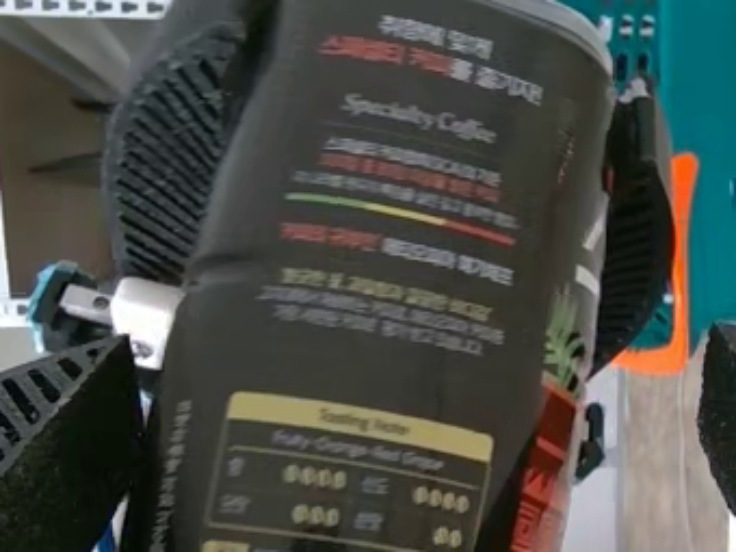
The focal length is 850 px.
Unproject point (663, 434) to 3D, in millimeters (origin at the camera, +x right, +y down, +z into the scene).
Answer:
(884, 471, 2436)

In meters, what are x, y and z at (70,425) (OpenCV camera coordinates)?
(-0.034, 0.017, 0.100)

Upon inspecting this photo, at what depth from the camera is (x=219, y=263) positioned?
0.10m

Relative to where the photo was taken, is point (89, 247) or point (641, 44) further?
point (89, 247)

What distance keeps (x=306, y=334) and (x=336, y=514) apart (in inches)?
0.78

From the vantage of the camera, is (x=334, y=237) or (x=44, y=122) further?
(x=44, y=122)

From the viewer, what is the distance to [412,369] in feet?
0.31

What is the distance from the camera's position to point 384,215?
100mm

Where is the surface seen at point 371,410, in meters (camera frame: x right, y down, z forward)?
(0.000, 0.015, 0.092)

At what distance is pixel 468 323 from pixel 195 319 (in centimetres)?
3.1

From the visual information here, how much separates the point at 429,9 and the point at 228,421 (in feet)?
0.18

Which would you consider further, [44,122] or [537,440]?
[44,122]

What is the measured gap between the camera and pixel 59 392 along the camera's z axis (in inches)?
4.06

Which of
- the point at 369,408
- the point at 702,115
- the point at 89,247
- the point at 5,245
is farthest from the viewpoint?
the point at 89,247

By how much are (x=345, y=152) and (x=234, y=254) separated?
17 millimetres

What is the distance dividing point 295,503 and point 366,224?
3.2cm

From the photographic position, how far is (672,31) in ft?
1.60

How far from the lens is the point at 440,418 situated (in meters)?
0.09

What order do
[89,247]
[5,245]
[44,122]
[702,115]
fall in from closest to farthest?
[702,115]
[5,245]
[44,122]
[89,247]

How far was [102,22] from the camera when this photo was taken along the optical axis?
3.978 ft

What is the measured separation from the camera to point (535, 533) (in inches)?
4.27

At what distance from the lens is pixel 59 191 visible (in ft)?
4.49
